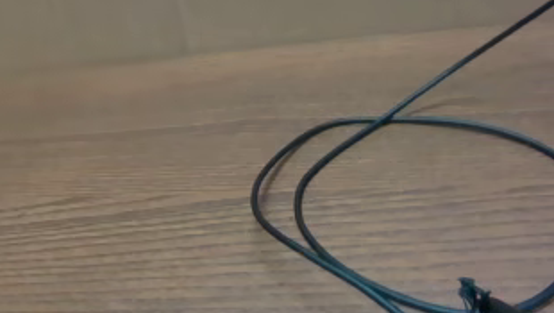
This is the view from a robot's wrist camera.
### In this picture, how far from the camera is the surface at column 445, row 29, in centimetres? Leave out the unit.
60.4

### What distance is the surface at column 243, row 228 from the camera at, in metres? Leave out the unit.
0.389

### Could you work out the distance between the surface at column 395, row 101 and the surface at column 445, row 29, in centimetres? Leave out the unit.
14.8

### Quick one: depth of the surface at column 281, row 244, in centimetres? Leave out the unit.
37.4

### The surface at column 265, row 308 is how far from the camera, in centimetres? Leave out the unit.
33.2

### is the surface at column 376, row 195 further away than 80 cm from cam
nope

